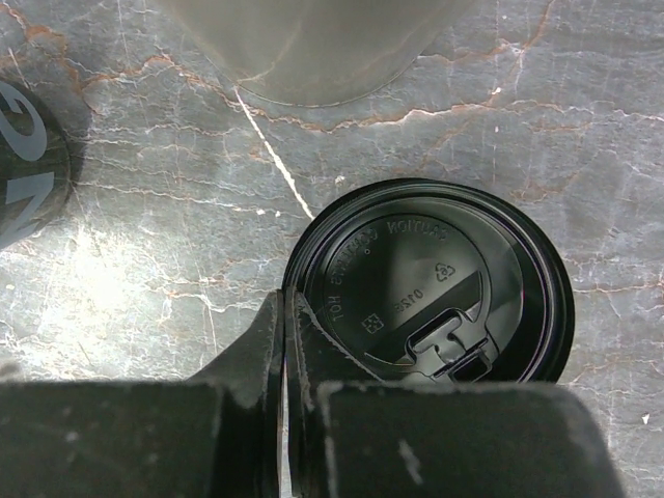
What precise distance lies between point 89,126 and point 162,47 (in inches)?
1.69

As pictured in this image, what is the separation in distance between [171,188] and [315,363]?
0.397 ft

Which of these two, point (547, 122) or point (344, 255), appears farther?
point (547, 122)

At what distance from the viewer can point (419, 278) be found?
0.166 meters

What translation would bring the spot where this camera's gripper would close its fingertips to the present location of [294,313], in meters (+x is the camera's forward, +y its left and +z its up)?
(-0.030, -0.005, 0.000)

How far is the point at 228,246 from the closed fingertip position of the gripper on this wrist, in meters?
0.049

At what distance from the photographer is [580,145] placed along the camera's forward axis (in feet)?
0.611

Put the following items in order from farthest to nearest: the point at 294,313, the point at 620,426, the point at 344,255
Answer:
1. the point at 620,426
2. the point at 344,255
3. the point at 294,313

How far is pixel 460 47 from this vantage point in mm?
175

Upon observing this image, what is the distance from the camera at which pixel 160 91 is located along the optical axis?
171 mm

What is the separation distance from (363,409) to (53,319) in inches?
7.81

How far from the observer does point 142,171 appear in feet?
0.578

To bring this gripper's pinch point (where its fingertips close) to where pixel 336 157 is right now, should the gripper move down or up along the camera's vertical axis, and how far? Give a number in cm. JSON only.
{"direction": "up", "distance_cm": 5.4}

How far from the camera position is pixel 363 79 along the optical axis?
6.70 inches

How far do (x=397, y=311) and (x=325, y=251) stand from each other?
34 mm

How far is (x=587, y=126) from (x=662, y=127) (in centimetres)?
2.9

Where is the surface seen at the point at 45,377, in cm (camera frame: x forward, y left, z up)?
(19.1, 13.0, -5.8)

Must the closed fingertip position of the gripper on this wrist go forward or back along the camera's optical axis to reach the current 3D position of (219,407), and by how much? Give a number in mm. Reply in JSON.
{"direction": "back", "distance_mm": 114}

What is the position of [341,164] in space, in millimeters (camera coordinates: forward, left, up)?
(181, -3, 34)

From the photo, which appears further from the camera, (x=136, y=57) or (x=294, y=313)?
(x=136, y=57)

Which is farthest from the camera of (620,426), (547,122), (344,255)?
(620,426)

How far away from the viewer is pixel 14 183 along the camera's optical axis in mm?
122

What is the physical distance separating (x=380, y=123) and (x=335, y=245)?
2.12 inches

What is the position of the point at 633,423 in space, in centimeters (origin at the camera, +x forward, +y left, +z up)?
(21.3, -13.5, -7.9)

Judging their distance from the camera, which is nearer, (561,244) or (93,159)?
(93,159)

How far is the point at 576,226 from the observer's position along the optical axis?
19.3 centimetres

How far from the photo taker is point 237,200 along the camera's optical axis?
0.181 metres
